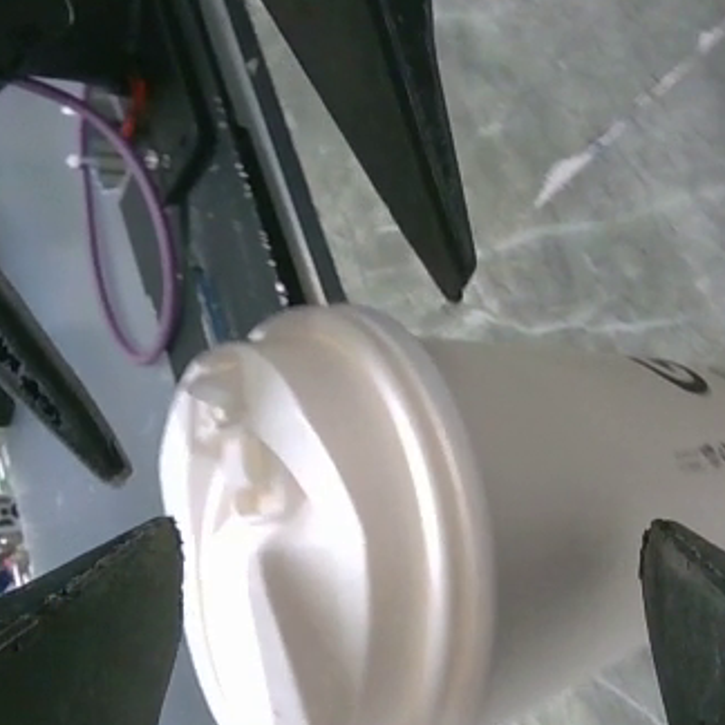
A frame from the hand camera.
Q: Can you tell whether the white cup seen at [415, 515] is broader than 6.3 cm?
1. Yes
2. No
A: 1
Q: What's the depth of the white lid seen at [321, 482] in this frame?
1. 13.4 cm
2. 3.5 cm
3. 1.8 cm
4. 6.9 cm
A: 1
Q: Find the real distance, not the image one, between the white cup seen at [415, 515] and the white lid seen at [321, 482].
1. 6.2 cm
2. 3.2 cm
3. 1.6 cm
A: 3
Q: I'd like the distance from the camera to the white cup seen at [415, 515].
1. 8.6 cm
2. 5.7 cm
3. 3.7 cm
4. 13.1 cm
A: 4
